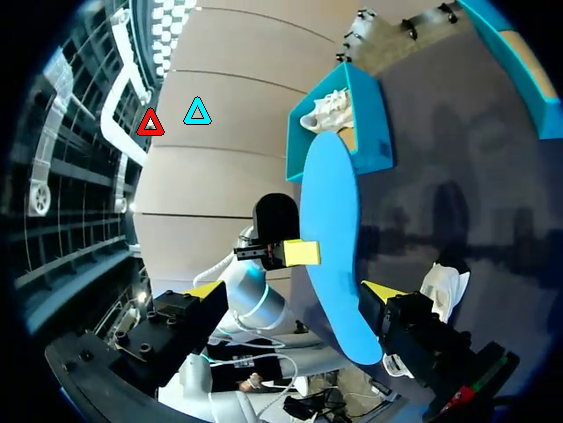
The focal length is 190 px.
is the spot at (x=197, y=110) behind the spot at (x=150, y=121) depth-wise no
